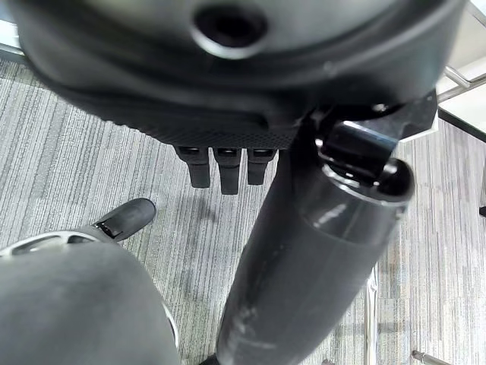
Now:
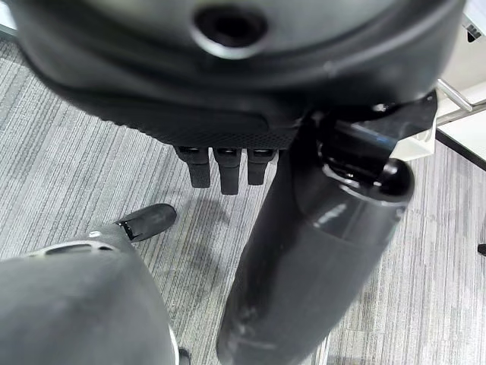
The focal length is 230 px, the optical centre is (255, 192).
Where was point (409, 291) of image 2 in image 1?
[426, 258]
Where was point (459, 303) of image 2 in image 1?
[469, 263]
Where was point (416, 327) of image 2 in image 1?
[435, 289]
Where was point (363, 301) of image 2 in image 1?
[389, 272]
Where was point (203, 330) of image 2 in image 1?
hidden
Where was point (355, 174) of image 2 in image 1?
on the gripper
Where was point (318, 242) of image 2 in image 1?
on the gripper
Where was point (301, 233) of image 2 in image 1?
on the gripper
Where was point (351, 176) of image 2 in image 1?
on the gripper
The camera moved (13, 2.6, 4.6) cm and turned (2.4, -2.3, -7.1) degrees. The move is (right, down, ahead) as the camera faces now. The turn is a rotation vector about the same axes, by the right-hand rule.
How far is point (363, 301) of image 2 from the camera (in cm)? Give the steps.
In image 1: (389, 272)
Lens distortion: small
Without the rotation = (389, 272) rotated by (-2.4, 2.3, 7.1) degrees = (392, 302)
Shift in x = 392 - 363 = 29 px
Pixels from centre = 392 - 255 = 137 px
Depth = (focal length · move right - pixels from centre · move ahead) / shift = (230 · 13 - 137 · 4.6) / 29 = (2990 - 630.2) / 29 = 2359.8 / 29 = 81.4 cm
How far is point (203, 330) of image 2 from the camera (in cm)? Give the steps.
In image 1: hidden, so can't triangulate
Depth by eye ≈ 60.5 cm
